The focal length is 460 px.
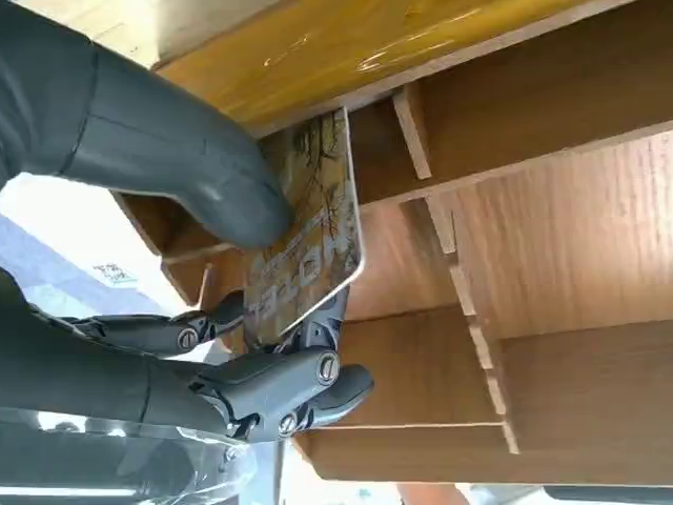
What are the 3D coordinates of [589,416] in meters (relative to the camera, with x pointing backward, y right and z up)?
(-0.205, 0.109, -0.071)

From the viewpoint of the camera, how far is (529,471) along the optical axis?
0.201 metres

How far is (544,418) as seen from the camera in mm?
211

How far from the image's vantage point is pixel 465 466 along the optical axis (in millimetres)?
211

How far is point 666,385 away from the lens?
0.203m

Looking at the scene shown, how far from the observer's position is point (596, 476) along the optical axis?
192 millimetres

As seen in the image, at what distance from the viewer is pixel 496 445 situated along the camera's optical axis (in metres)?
0.211

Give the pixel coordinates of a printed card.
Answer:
(309, 238)

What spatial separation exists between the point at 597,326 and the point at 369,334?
108 millimetres

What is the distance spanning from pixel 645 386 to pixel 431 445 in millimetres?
95

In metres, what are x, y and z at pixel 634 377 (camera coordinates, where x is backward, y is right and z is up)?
(-0.208, 0.129, -0.054)

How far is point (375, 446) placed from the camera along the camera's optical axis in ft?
0.755

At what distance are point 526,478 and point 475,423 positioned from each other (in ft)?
0.110

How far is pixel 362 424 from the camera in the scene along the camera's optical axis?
0.213 meters
